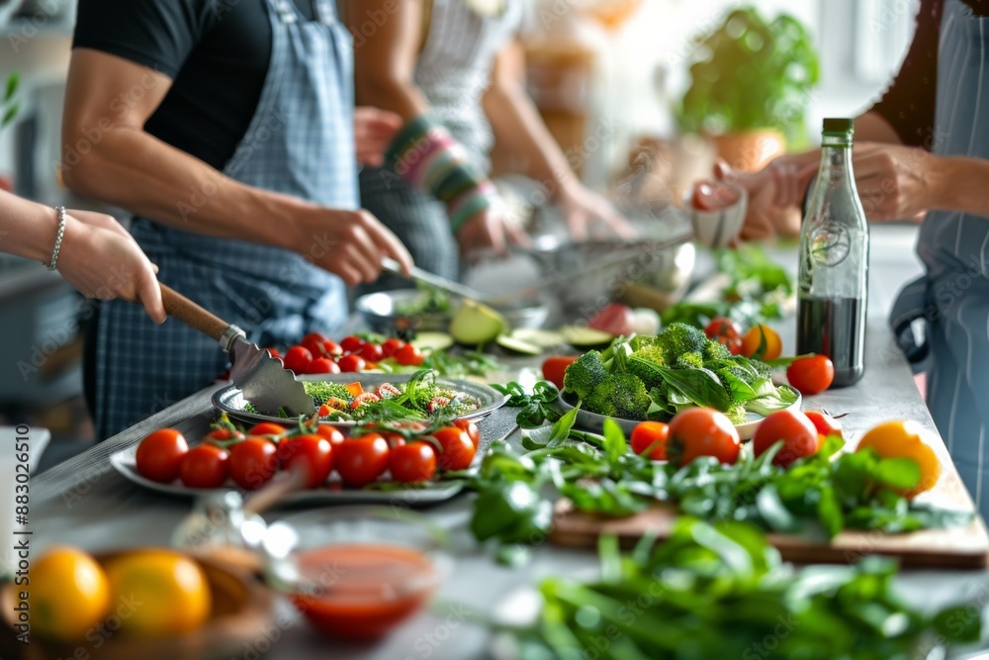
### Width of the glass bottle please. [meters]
roughly 0.07 m

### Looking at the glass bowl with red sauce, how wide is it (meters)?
roughly 0.11 m

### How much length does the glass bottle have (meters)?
roughly 0.28 m

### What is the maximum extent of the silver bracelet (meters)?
roughly 0.06 m

